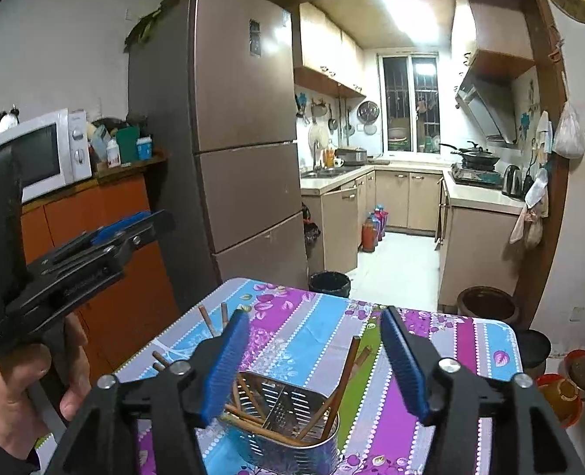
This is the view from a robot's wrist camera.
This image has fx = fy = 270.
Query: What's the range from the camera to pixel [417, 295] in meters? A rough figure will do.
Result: 1.8
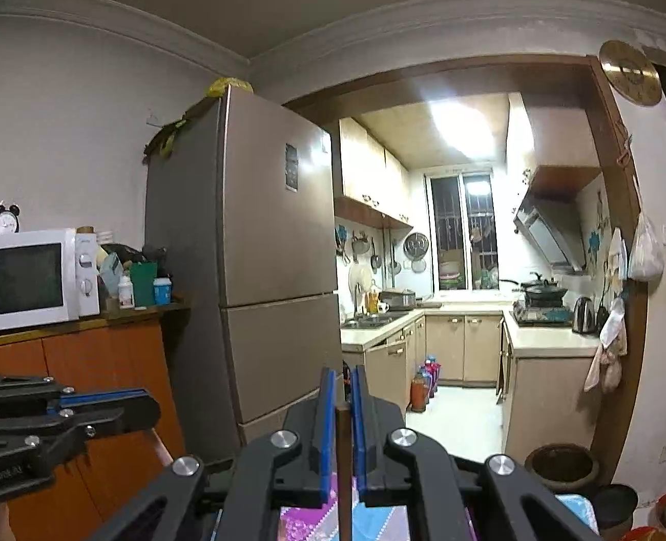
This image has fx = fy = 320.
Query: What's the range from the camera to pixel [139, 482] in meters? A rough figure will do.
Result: 0.7
